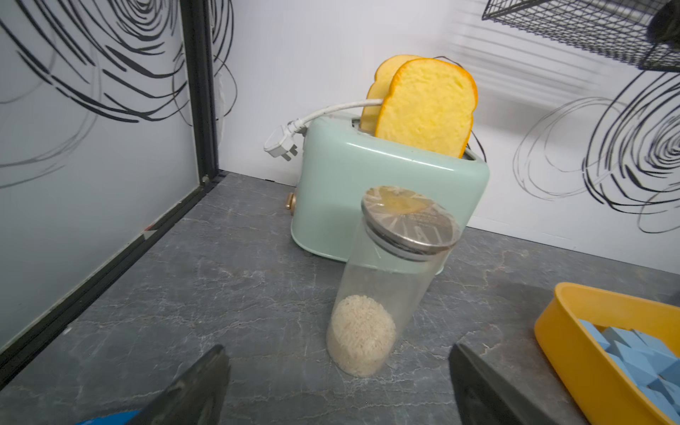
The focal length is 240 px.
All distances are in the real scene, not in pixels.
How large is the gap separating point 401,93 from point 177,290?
1.006ft

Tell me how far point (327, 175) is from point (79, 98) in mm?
270

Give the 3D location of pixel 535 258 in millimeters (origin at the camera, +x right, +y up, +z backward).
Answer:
(388, -81, -466)

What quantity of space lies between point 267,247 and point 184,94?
11.58 inches

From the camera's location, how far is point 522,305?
34.7cm

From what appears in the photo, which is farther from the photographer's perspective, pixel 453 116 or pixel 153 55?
pixel 153 55

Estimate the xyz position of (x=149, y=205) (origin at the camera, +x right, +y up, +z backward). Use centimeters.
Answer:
(-29.4, 1.2, -36.9)

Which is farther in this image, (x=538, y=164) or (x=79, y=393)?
(x=538, y=164)

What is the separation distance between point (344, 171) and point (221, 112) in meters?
0.358

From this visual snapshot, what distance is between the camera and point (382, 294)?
165 millimetres

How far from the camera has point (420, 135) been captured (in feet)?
0.889

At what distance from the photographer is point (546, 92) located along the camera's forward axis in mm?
429

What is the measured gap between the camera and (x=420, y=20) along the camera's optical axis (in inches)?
15.40

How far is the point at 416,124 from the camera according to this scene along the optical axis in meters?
0.266

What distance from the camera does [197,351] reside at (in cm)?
20.7

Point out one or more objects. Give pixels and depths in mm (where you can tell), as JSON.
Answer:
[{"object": "blue packet", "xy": [106, 419]}, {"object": "blue blocks", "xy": [636, 352]}, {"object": "rice jar", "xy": [371, 294], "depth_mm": 169}, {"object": "tray", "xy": [574, 345], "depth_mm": 246}]

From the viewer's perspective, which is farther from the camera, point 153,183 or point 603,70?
point 603,70

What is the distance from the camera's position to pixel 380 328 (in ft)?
0.611
